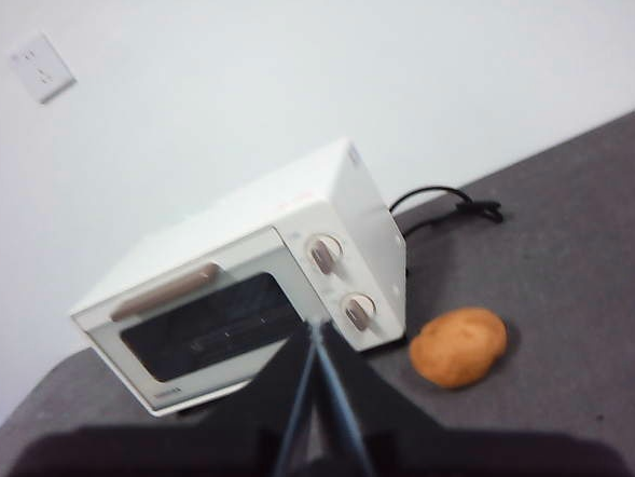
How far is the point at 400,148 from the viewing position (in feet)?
2.723

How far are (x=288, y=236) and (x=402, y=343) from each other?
19.0 centimetres

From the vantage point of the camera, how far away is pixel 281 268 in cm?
50.3

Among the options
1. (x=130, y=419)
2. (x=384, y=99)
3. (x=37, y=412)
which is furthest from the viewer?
(x=37, y=412)

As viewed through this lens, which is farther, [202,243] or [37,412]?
[37,412]

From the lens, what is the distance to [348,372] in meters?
0.099

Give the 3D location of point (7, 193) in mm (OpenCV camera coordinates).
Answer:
(-604, -87, 953)

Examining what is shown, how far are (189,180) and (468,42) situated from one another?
52.7 centimetres

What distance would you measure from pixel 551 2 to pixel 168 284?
661mm

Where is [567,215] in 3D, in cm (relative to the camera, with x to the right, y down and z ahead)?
(31.3, -2.9, 60.9)

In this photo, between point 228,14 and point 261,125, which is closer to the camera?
point 228,14

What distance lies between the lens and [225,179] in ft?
2.912

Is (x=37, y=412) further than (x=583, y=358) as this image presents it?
Yes

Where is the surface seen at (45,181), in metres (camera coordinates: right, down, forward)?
(-0.516, -0.108, 0.931)

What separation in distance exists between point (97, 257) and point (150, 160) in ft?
0.828

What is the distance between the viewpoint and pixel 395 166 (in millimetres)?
846

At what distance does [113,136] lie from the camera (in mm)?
875

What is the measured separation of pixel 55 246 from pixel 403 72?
75.6 centimetres

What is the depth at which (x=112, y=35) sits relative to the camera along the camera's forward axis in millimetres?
800

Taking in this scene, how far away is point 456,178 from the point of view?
84.5 centimetres

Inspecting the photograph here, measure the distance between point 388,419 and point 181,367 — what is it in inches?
22.47

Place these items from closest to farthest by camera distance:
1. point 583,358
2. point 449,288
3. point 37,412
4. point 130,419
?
point 583,358 < point 449,288 < point 130,419 < point 37,412

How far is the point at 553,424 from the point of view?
14.95 inches
